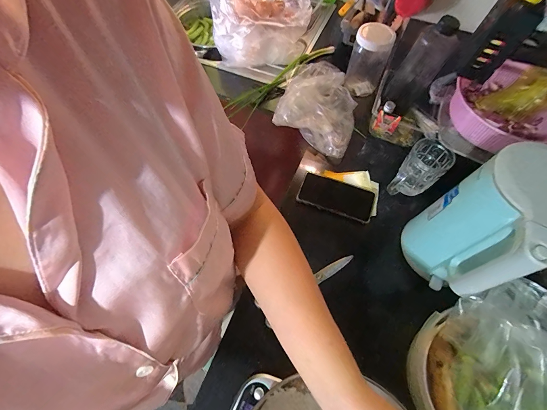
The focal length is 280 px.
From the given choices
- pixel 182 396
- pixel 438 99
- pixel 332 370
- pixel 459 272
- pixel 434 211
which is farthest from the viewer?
pixel 182 396

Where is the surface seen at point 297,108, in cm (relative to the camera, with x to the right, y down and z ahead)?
(6.1, -24.0, 69.8)

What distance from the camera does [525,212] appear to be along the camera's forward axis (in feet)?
1.088

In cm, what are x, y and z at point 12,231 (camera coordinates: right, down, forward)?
(-14.2, 1.4, 15.3)

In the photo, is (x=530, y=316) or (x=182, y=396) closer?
(x=530, y=316)

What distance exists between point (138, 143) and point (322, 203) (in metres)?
0.468

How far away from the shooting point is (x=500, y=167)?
37.3cm

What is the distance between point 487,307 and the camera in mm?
388

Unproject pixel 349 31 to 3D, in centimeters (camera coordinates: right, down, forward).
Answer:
(22.7, -51.5, 83.3)

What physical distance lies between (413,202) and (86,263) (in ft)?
2.192

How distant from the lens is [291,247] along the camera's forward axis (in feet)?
1.088

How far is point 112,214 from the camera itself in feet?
0.571

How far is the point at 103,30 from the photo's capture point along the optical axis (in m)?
0.162

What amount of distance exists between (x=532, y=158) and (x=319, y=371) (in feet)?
1.249

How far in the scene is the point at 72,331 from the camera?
168mm

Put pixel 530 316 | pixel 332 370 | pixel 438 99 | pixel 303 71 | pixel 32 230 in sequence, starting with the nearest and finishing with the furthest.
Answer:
pixel 32 230, pixel 332 370, pixel 530 316, pixel 438 99, pixel 303 71

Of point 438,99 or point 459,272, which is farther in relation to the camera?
point 438,99

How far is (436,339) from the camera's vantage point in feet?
1.443

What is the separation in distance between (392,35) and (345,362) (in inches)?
28.41

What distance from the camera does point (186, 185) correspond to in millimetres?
221

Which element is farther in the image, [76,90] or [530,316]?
[530,316]

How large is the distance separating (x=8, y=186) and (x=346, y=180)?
577mm

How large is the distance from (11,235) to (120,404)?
15.0 centimetres
